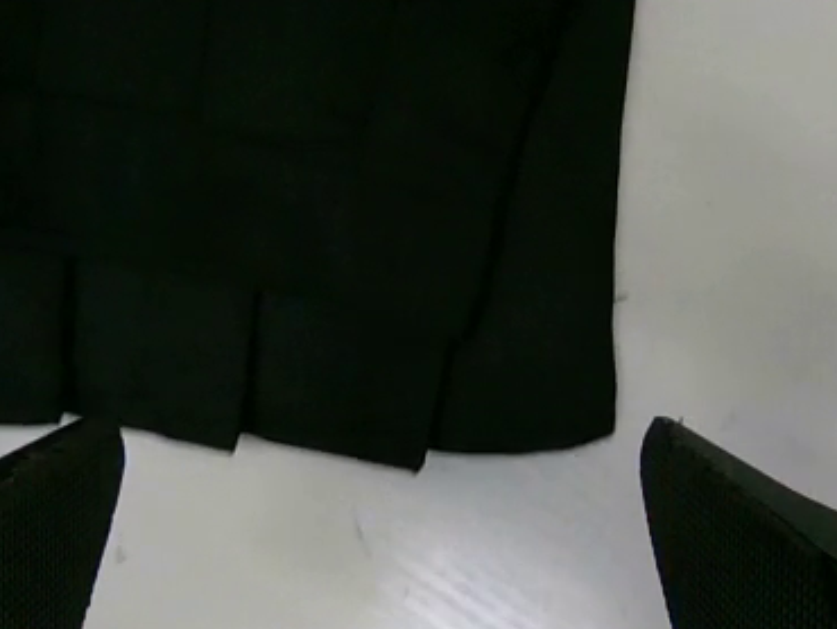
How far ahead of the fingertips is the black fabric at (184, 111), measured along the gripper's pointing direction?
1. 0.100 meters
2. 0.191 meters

1

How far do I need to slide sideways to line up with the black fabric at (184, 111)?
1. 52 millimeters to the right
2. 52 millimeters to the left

2

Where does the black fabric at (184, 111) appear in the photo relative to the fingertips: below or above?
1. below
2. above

2

